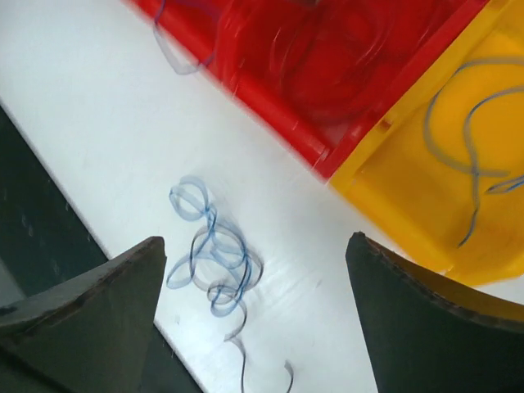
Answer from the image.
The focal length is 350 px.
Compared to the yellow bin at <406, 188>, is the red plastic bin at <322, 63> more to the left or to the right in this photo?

left

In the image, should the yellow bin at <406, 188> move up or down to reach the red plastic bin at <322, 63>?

up

